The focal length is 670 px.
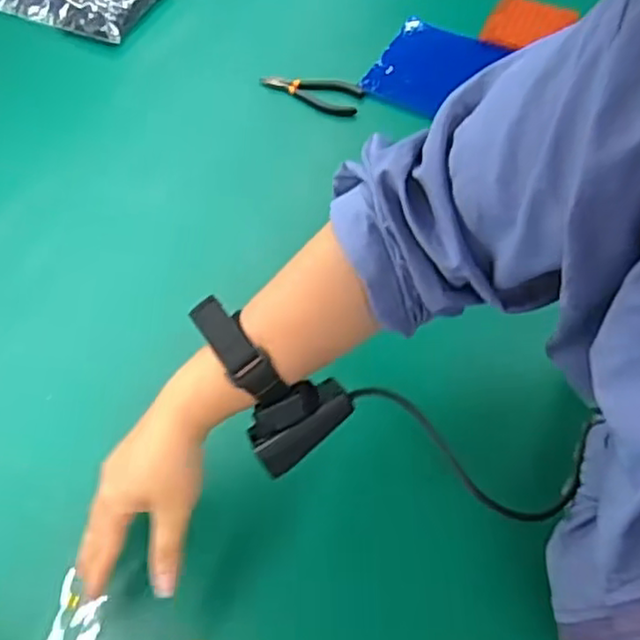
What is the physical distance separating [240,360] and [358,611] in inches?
8.94

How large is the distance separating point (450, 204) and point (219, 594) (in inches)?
13.30

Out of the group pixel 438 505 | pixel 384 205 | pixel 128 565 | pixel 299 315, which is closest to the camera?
pixel 384 205

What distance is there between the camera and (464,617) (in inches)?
20.84

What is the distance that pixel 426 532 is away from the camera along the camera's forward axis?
551 mm

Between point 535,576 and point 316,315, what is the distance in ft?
0.87

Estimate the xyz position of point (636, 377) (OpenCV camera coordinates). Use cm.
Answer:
(12.6, 2.1, 29.3)

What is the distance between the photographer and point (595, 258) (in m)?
0.28

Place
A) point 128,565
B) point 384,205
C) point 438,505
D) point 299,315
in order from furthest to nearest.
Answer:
point 438,505, point 128,565, point 299,315, point 384,205

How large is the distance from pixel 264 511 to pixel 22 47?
60.2cm

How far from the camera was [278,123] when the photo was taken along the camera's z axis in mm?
728

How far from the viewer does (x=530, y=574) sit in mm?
536

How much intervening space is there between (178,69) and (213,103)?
0.07 m

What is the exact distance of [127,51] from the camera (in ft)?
2.42

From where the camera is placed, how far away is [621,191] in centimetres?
24.5

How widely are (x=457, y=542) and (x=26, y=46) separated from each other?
0.70 m

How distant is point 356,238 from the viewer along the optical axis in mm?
383

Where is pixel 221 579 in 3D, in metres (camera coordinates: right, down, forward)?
(-0.075, 0.185, 0.526)

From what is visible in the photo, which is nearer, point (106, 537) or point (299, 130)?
point (106, 537)

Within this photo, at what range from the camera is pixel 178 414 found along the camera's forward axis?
427mm

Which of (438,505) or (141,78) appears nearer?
(438,505)

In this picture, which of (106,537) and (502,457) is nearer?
(106,537)

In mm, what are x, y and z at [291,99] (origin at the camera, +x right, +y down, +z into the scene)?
(-32, -247, 720)
